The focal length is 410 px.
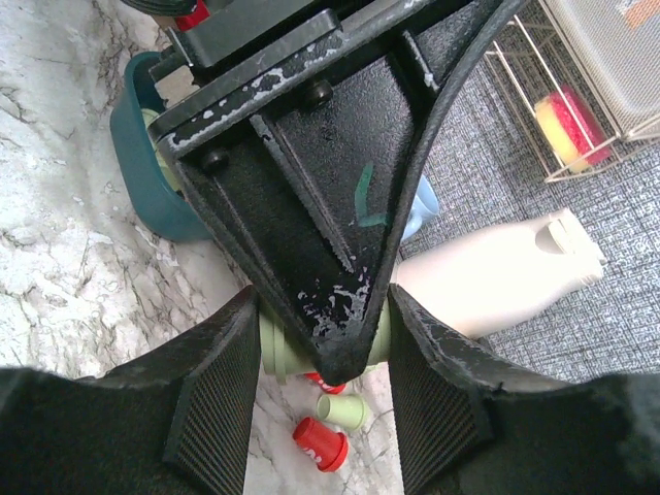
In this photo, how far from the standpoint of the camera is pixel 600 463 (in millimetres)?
37

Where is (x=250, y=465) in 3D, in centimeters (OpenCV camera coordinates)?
(-6.6, 17.4, 32.4)

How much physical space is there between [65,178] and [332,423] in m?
0.313

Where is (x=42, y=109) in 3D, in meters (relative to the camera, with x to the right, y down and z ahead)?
(-0.227, -0.110, 0.314)

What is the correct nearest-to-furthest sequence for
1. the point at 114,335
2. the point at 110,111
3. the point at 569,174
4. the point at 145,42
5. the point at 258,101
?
1. the point at 258,101
2. the point at 114,335
3. the point at 110,111
4. the point at 145,42
5. the point at 569,174

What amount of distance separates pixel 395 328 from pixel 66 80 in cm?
36.7

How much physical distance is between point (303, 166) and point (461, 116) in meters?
0.618

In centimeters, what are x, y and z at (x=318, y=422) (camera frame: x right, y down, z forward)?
(-1.3, 15.7, 36.7)

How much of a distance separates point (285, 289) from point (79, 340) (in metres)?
0.226

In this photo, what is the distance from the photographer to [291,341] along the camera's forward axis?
0.422ft

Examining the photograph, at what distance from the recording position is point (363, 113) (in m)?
0.102

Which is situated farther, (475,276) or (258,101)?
(475,276)

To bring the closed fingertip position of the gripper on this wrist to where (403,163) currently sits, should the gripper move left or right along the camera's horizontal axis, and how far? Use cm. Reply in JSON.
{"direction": "right", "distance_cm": 2.4}

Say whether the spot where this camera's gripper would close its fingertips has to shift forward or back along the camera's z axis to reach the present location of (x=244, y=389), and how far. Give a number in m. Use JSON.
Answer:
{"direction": "back", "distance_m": 0.038}

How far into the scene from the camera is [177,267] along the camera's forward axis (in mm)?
348

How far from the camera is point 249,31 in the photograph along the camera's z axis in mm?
95

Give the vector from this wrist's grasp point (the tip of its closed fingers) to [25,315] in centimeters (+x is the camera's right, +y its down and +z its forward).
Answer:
(-18.8, 2.3, 10.4)

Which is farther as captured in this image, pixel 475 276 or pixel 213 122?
pixel 475 276

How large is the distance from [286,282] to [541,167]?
1.914ft

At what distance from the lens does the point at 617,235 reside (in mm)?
533

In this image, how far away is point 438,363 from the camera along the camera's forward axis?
0.081 meters

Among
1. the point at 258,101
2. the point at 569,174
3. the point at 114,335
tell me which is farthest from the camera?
the point at 569,174

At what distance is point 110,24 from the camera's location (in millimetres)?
402

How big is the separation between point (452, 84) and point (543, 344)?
601mm

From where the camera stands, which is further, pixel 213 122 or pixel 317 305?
pixel 317 305

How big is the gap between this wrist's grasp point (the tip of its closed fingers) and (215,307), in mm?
235

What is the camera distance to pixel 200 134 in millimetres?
93
